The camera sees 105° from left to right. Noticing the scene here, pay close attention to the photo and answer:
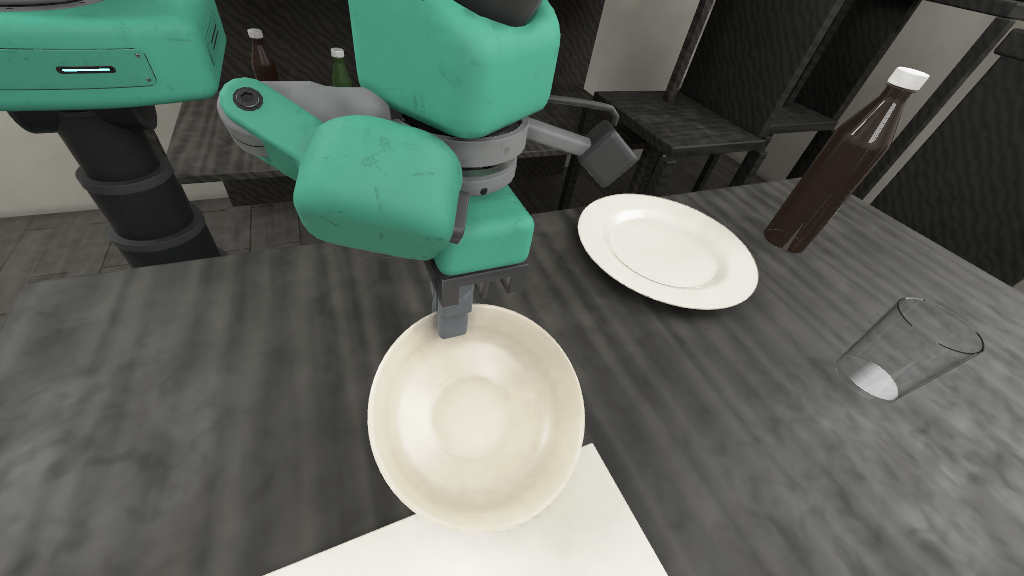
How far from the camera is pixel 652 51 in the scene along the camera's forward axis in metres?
2.098

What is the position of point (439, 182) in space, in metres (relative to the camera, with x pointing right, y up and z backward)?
(-0.028, 0.041, -0.154)

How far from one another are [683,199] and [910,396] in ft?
1.353

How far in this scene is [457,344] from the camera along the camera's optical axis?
12.59 inches

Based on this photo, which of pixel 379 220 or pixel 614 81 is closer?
pixel 379 220

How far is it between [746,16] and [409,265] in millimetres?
1426

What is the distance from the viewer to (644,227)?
0.625 meters

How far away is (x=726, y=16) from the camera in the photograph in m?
1.322

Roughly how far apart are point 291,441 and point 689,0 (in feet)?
8.234

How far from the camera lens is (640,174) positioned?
5.375 feet

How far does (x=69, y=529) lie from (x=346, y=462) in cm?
17.5

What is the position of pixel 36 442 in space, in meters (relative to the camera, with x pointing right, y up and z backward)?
(-0.363, -0.118, -0.305)

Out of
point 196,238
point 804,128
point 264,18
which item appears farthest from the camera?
point 804,128

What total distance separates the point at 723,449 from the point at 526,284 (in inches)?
10.68

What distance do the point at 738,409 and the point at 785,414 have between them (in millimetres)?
51

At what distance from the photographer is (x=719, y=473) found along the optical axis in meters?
0.360

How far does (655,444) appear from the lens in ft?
1.220

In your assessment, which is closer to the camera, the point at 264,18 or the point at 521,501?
the point at 521,501

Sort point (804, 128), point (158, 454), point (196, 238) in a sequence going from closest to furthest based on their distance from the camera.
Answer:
point (158, 454)
point (196, 238)
point (804, 128)

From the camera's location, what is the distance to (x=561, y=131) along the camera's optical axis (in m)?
0.209

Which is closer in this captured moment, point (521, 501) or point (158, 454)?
point (521, 501)

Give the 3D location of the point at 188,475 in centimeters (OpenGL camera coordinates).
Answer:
(-24.5, -14.2, -30.2)

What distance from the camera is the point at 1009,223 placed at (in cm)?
109.5
